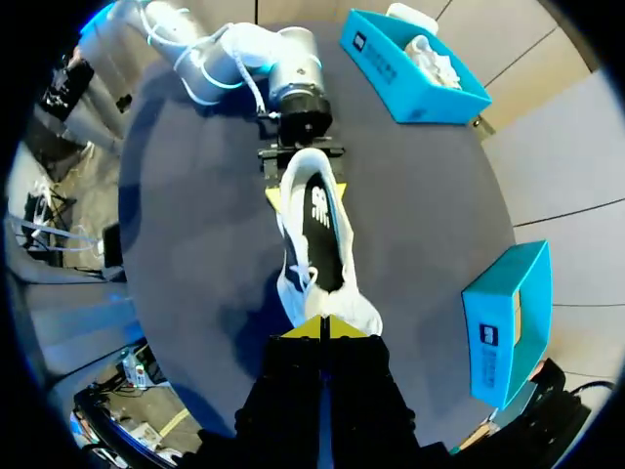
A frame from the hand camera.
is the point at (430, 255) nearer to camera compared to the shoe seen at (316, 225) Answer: no
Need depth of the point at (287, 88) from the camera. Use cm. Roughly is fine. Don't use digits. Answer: twenty-four centimetres
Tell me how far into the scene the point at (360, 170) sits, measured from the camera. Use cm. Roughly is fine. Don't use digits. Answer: thirty-six centimetres
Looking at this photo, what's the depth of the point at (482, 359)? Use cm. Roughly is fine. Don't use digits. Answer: thirty-two centimetres
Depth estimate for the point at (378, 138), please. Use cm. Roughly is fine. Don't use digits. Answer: thirty-eight centimetres
